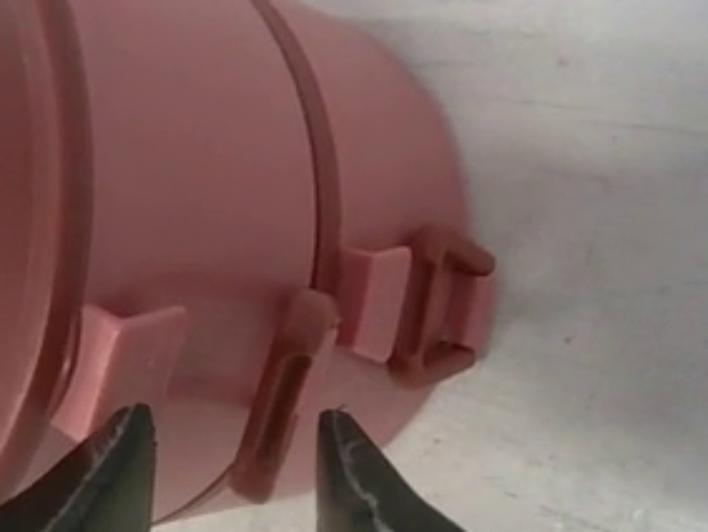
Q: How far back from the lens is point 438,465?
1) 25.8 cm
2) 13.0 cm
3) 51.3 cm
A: 1)
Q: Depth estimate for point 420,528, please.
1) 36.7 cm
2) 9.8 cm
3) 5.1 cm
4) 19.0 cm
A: 2)
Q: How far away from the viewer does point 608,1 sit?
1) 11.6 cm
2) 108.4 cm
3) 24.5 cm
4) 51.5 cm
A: 3)
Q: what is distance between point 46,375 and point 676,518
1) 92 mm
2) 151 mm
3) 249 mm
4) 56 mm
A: 2)
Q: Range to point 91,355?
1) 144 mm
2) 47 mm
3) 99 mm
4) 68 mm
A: 1)
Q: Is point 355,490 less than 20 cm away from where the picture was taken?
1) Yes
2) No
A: 1)
